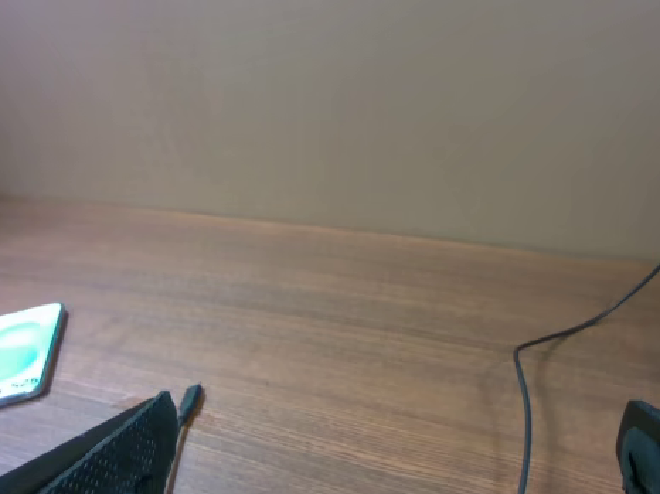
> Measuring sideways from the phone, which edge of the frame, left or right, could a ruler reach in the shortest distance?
Left.
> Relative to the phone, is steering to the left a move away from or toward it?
Toward.
